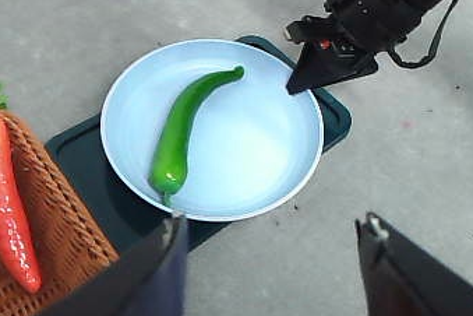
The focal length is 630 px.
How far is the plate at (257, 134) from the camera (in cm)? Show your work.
Actual span ~ 20.6 cm
Edges: (101, 130), (323, 130)
Span in the image = 323 - 101 = 222 px
Distance = focal length * actual span / span in the image = 630 * 20.6 / 222 = 58.5 cm
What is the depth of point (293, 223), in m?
0.561
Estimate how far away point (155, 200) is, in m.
0.543
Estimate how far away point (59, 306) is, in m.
0.092
